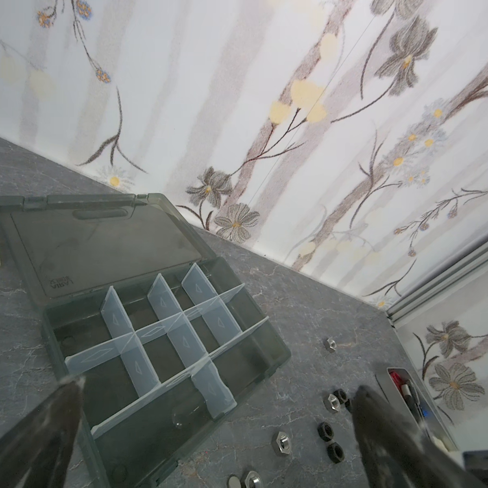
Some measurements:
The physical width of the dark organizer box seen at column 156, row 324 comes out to 30.1 cm.
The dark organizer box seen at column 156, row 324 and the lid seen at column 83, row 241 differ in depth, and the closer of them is the dark organizer box.
